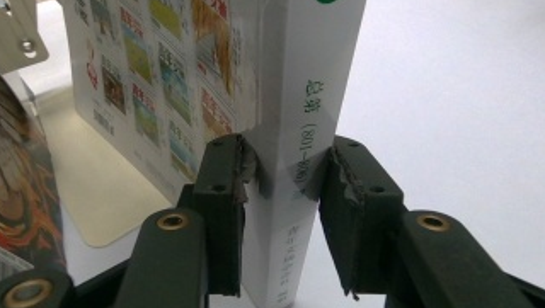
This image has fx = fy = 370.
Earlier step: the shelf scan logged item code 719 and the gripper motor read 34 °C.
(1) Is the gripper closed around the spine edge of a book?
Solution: Yes, the two black jaws are on either side of the book's spine.
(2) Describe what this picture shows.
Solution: A black two-jaw gripper holds an upright white book by its spine over a pale surface, with a cream-coloured plate and part of another item at the left.
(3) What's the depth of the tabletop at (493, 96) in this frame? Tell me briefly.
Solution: I'd estimate 275 millimeters.
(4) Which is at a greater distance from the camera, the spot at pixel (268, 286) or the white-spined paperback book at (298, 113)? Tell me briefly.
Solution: That would be the spot at pixel (268, 286).
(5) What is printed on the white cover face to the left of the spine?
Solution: Rows of small colourful cover pictures
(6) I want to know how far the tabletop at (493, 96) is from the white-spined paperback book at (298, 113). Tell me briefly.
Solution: I'd say 245 millimeters.
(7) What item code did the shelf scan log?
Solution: Item code 719
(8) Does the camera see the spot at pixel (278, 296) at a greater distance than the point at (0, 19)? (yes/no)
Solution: no
